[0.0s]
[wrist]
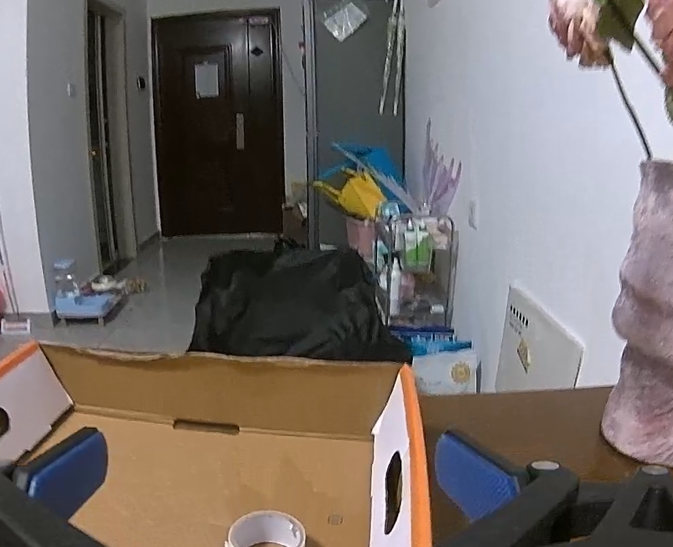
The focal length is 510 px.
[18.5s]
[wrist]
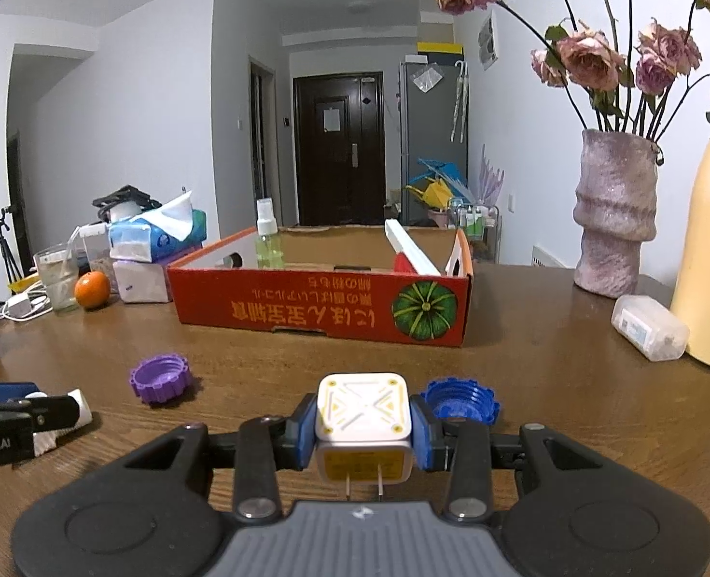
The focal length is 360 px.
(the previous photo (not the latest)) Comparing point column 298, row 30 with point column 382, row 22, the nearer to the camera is point column 382, row 22.
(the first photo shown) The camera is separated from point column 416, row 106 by 2.52 m.
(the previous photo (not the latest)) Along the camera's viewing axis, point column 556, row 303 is 1.10 m out.
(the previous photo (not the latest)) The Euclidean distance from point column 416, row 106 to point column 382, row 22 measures 0.58 m.
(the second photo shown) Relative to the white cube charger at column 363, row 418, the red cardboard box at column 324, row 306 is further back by 0.22 m.
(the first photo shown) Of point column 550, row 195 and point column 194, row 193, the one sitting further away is point column 194, row 193.
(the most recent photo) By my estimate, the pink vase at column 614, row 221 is 0.39 m from the camera.
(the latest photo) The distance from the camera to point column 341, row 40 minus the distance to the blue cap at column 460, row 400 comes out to 3.60 m.
